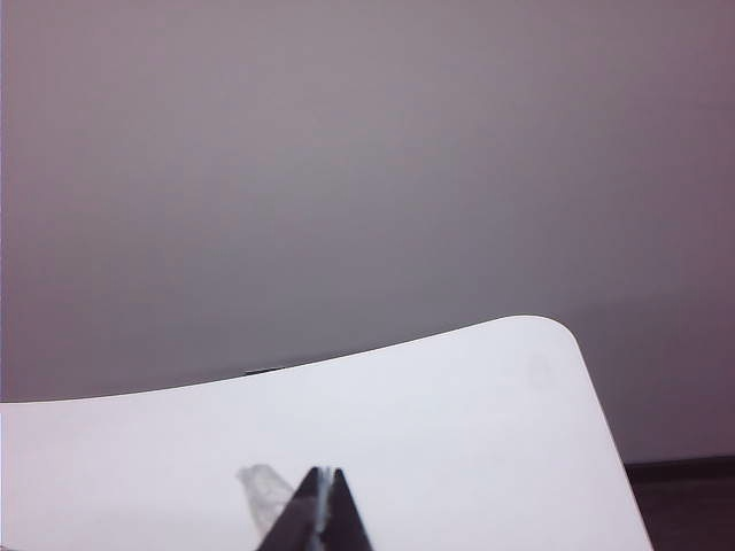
camera to the spot at <420, 320> longer than camera to the desk at <459, 436>?
A: No
B: Yes
B
is the camera less than 30 centimeters away from the spot at <623, 21>
A: Yes
B: No
B
I need to know if the spot at <320, 173> is closer than 100 centimeters to the camera.
A: Yes
B: No
A
What's the depth of the spot at <122, 63> in this frame?
A: 32.0 centimeters
B: 147.4 centimeters
C: 68.7 centimeters
C
